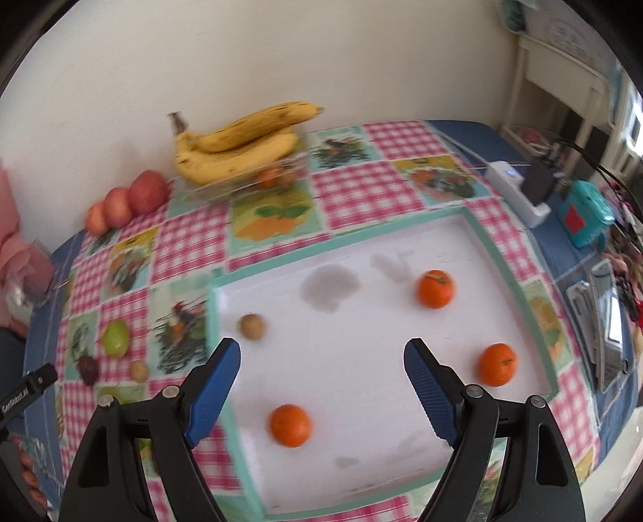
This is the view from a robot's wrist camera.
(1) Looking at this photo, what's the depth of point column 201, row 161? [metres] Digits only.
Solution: 0.269
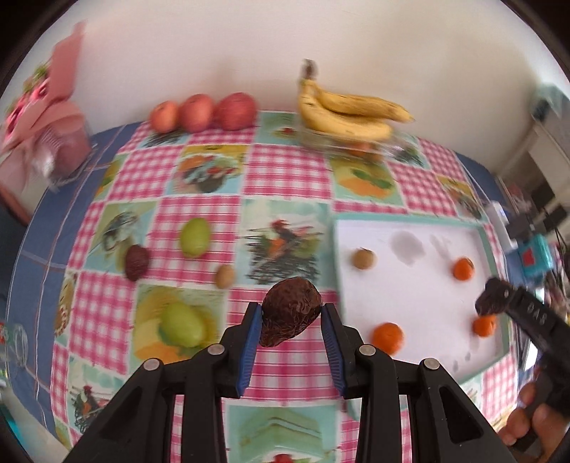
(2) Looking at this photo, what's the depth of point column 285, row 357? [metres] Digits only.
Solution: 0.205
